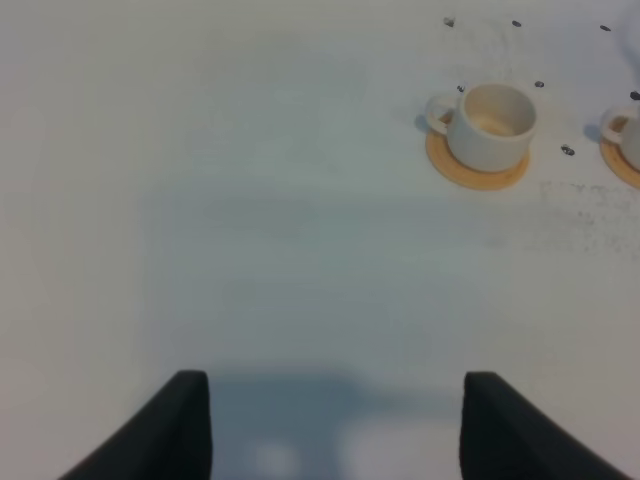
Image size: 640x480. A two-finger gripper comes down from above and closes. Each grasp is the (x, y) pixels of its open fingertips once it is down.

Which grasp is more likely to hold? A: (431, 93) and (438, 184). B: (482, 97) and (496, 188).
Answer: B

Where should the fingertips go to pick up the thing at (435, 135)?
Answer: [[413, 122], [534, 147]]

